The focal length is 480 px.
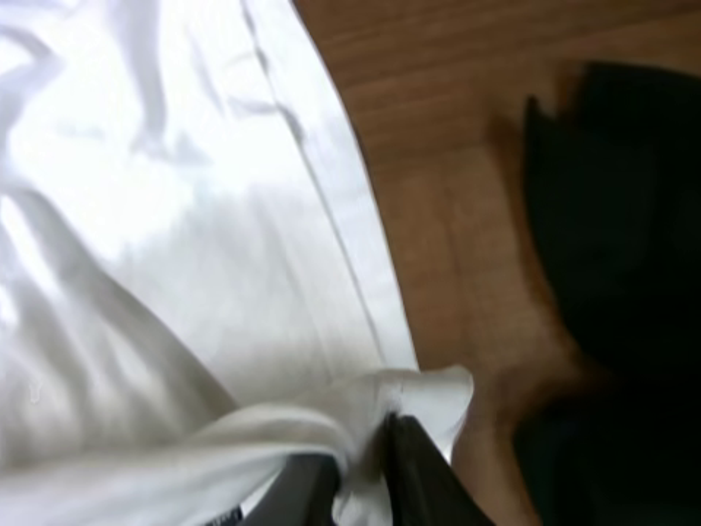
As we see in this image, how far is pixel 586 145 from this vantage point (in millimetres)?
205

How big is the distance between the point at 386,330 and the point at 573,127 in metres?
0.13

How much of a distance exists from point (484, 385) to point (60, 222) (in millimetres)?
219

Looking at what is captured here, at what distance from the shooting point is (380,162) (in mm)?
225

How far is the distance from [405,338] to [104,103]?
18.5 cm

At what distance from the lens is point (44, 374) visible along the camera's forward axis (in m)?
0.24

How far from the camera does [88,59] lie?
0.779 ft

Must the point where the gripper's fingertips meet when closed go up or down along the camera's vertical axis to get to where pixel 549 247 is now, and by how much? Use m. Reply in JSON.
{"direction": "up", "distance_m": 0.041}

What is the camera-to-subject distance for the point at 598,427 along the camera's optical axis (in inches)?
7.63

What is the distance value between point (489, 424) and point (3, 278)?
0.809 feet

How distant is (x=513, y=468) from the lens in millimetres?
216

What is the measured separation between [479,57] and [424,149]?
0.168 feet

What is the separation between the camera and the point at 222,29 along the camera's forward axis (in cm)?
23.2

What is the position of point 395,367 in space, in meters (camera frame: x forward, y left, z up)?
(0.219, -0.021, -0.048)

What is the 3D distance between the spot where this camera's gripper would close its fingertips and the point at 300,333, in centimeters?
13.2

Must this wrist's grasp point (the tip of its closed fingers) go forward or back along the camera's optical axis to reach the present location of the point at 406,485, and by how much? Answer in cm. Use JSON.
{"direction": "back", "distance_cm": 2.8}

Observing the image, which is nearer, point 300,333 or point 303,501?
point 303,501

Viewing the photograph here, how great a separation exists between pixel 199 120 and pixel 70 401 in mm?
149

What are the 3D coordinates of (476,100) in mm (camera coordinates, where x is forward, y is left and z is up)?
(221, -60, 77)

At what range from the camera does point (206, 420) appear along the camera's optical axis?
228 millimetres

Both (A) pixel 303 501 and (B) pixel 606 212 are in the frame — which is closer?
(A) pixel 303 501

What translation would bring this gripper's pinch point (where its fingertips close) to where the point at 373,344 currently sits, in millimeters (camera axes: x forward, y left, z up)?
(125, -6, -3)

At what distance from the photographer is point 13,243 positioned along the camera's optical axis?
0.24 m

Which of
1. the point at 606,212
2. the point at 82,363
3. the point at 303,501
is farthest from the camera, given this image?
the point at 82,363

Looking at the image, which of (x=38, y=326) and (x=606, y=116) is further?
(x=38, y=326)

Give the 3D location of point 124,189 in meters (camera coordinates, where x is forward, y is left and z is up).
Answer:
(0.235, 0.109, 0.036)

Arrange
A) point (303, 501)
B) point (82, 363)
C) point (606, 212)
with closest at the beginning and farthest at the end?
point (303, 501), point (606, 212), point (82, 363)
